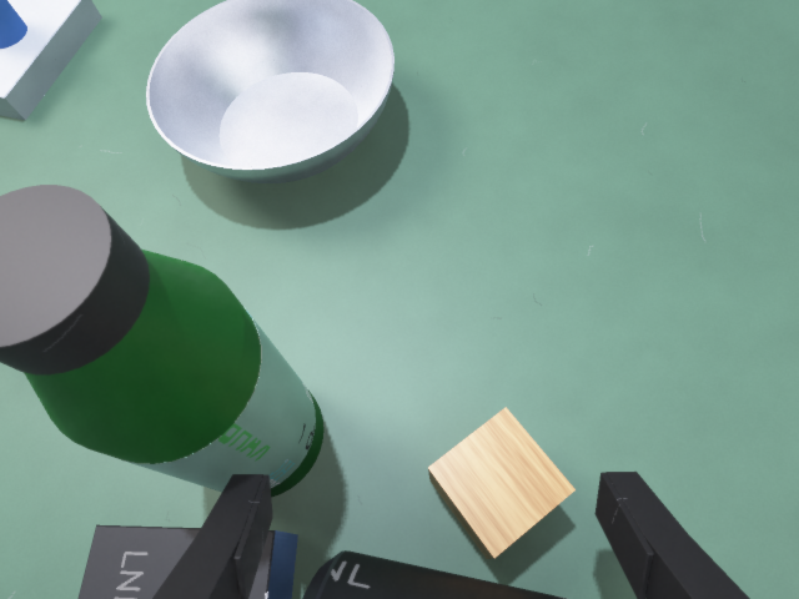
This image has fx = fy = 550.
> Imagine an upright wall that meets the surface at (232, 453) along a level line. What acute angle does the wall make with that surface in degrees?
0 degrees
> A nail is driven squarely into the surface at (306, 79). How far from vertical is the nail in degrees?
1 degree
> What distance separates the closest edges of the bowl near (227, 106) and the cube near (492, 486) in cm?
12.1 cm
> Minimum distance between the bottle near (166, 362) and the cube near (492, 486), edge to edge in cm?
4.2 cm
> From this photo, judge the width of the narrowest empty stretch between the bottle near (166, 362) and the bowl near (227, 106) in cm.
7.3 cm
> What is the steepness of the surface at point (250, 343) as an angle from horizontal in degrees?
90 degrees
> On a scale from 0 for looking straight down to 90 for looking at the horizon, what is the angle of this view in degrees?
26 degrees
